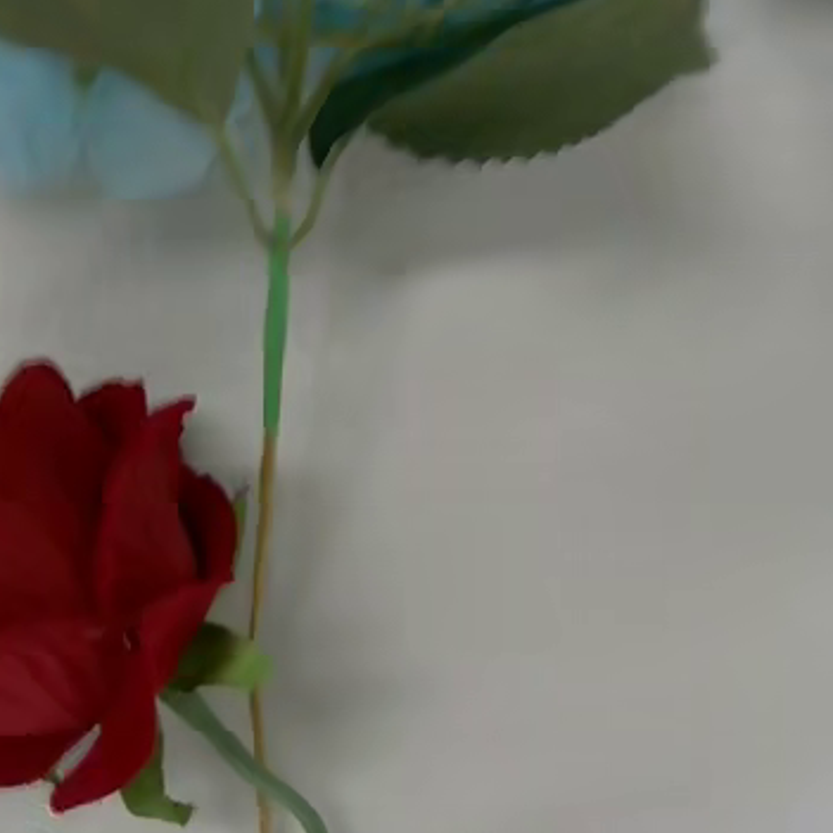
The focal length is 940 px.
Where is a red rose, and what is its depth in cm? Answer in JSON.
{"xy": [72, 611], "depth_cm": 16.5}
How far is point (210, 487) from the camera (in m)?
0.207
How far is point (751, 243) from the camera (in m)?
0.254
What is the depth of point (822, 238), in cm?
25.8
